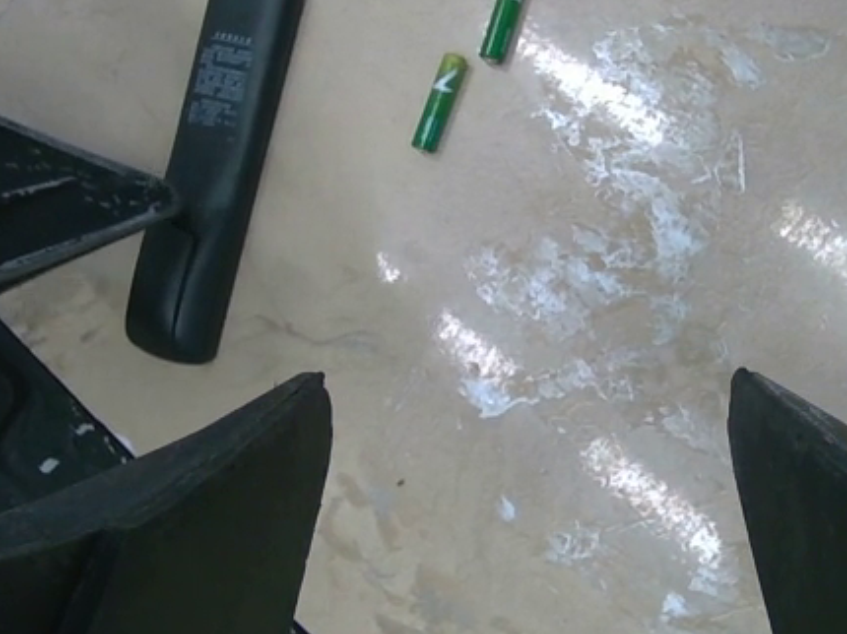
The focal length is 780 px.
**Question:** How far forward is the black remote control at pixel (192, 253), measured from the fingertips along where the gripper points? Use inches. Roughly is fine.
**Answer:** The black remote control at pixel (192, 253) is 6 inches ahead.

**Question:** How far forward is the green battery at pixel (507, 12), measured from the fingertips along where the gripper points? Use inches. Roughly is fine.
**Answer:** The green battery at pixel (507, 12) is 9 inches ahead.

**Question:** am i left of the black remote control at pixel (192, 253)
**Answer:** nope

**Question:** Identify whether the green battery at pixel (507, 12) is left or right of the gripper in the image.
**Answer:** Left, that's it.

